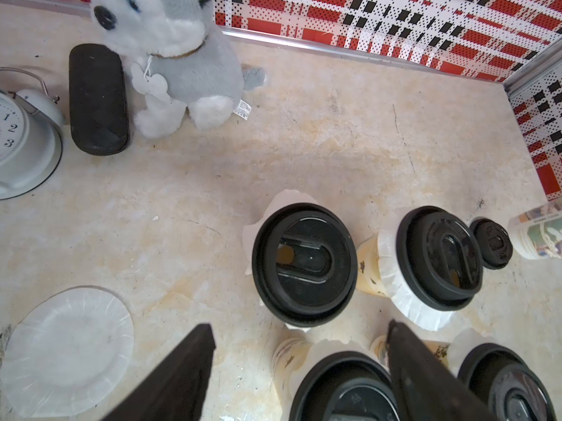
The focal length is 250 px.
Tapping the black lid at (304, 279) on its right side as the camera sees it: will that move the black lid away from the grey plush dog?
no

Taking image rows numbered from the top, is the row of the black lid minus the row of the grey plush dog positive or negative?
positive

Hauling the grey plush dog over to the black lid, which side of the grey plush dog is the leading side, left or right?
right

